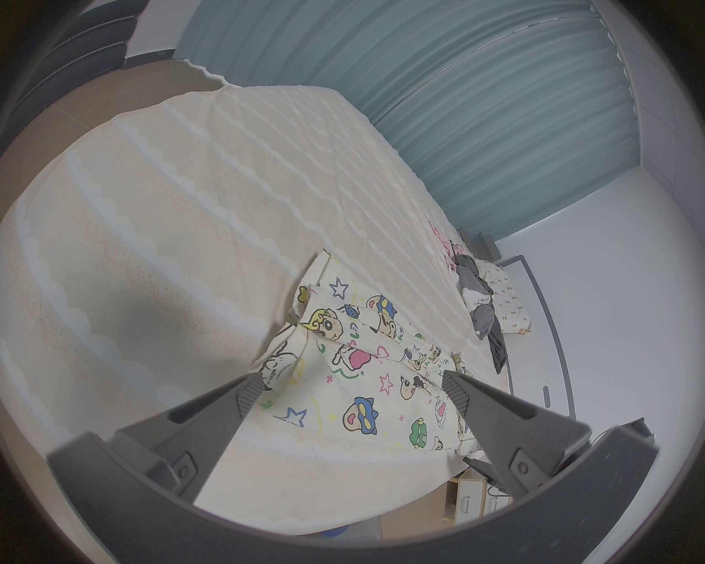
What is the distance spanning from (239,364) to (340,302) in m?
0.10

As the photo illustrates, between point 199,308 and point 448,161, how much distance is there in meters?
1.69

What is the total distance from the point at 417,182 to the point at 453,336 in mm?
944

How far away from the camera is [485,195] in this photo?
4.554 ft

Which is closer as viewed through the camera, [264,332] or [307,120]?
[264,332]

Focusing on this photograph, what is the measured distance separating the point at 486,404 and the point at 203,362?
6.49 inches

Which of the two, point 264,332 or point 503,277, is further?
point 503,277

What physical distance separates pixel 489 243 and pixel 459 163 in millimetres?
959

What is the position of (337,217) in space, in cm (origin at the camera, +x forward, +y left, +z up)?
(29.5, 2.1, 10.2)

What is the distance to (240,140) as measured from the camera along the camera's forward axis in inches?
8.25

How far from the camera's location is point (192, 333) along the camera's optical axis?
0.11 meters

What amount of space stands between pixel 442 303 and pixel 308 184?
0.45m

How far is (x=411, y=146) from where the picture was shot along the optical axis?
3.846ft

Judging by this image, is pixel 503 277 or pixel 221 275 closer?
pixel 221 275

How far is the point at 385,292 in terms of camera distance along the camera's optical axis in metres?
0.31

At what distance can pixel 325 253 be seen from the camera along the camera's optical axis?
0.22 metres

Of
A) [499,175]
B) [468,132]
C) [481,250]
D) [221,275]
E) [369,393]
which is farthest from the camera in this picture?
[481,250]

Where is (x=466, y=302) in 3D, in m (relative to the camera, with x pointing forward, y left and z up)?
(0.659, -0.442, -0.078)

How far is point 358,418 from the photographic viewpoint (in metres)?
0.16

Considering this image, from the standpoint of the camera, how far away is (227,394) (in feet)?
0.20

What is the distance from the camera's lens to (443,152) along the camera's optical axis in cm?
116.8

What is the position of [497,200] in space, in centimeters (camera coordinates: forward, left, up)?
(139.2, -134.3, 74.7)

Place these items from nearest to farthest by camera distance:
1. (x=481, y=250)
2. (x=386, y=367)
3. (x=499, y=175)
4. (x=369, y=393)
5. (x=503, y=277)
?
1. (x=369, y=393)
2. (x=386, y=367)
3. (x=499, y=175)
4. (x=503, y=277)
5. (x=481, y=250)
